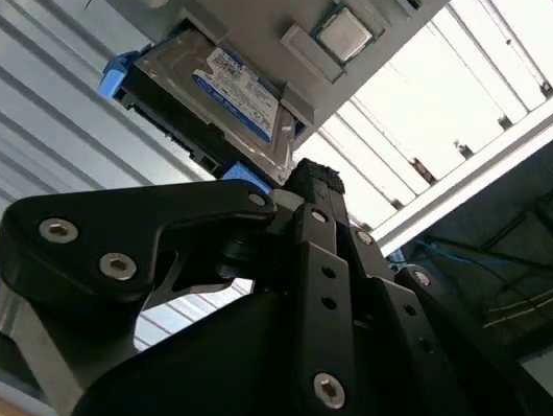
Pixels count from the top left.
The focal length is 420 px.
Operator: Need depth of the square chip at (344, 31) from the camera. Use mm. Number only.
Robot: 311
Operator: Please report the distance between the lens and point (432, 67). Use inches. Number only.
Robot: 13.2
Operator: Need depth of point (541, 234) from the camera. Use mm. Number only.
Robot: 1357
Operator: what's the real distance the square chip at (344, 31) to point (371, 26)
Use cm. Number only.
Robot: 2.0
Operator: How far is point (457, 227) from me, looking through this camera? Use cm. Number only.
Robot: 137.2
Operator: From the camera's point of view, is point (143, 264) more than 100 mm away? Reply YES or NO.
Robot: NO
